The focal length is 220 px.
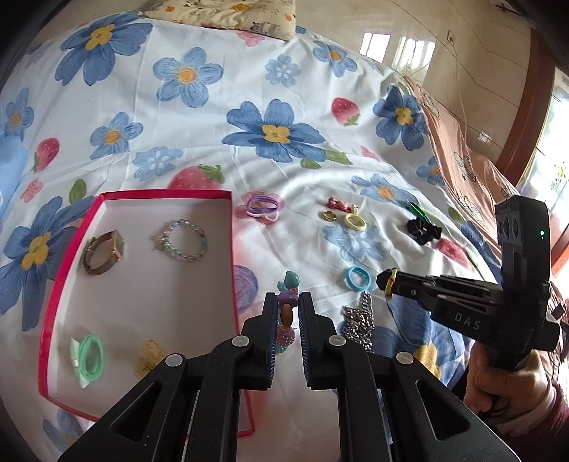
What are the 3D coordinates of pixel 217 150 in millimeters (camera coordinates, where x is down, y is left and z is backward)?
(-205, 156, -436)

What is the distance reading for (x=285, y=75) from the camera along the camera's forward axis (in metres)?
0.504

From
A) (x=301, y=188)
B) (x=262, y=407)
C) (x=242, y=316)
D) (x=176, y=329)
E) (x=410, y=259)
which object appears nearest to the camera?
(x=262, y=407)

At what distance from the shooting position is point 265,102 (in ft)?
1.714

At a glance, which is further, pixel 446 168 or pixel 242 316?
pixel 446 168

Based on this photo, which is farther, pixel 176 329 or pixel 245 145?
pixel 245 145

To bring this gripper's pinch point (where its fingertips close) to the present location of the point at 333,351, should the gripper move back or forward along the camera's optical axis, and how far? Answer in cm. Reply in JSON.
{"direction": "back", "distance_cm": 5.8}

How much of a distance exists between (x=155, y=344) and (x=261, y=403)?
10.4 centimetres

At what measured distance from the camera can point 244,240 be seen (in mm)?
285

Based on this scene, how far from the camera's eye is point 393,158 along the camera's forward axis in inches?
27.21

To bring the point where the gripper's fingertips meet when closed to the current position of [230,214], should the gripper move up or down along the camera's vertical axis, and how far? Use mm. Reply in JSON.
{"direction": "up", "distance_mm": 72}

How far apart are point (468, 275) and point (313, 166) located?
408mm

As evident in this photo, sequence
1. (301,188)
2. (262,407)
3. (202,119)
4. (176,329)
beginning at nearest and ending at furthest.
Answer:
(262,407) → (176,329) → (301,188) → (202,119)

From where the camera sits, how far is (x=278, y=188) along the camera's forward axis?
15.00 inches

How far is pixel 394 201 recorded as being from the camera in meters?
0.452

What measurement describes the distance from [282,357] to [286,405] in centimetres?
4.7

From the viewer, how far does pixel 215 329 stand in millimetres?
188

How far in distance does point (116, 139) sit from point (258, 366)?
1.848 feet

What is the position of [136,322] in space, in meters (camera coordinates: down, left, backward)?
(0.078, 0.150, -0.169)

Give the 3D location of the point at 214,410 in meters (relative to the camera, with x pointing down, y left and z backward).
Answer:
(0.046, 0.020, -0.045)

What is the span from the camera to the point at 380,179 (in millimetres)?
522

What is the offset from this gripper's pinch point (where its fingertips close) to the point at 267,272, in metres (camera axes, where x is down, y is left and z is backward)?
(-0.001, 0.024, -0.121)

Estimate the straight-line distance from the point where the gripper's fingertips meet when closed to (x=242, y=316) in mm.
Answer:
98

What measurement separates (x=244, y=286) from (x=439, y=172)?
0.779m

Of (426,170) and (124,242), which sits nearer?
(124,242)

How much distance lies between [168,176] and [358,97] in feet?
2.166

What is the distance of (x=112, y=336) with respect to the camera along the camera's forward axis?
148mm
